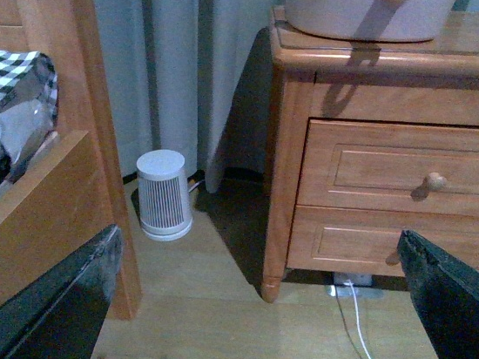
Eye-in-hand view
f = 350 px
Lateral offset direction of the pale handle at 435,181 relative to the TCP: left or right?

right

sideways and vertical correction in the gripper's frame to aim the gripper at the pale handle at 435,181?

right: 26.5 cm, down: 17.7 cm

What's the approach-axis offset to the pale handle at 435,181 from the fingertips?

~30.8 cm

